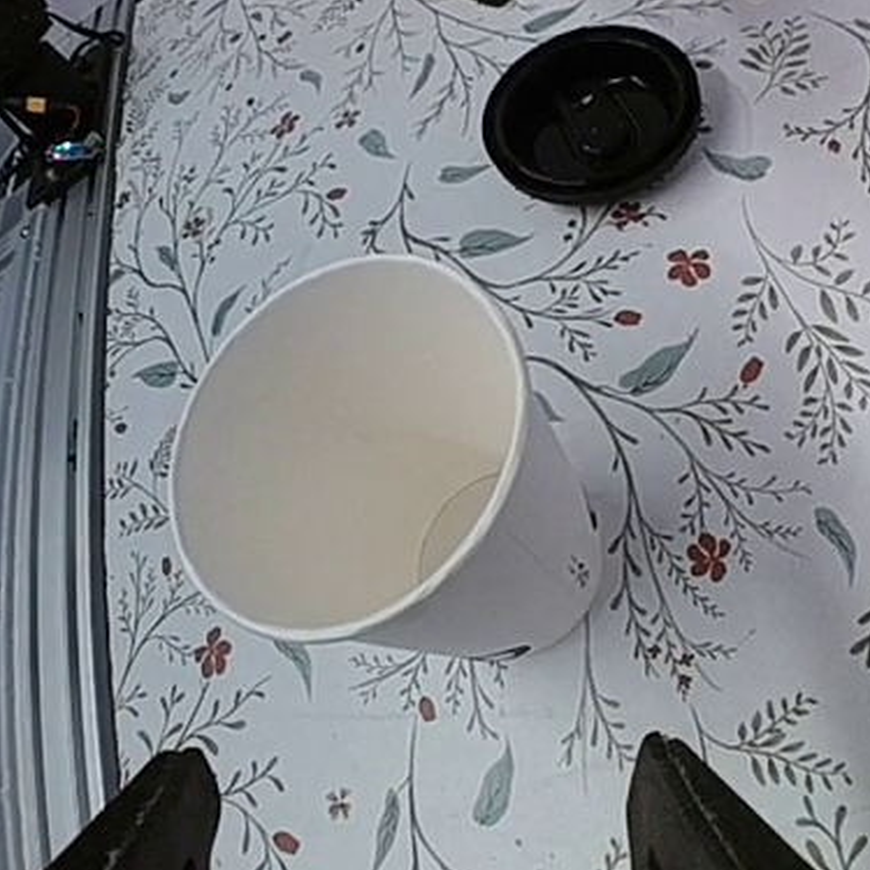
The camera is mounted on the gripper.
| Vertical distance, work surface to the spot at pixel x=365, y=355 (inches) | 3.4 |
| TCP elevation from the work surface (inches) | 5.4 |
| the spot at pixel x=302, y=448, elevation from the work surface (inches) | 3.1 |
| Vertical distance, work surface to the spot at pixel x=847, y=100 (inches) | 0.0 |
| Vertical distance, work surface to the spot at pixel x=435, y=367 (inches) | 2.9 |
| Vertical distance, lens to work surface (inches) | 9.2 |
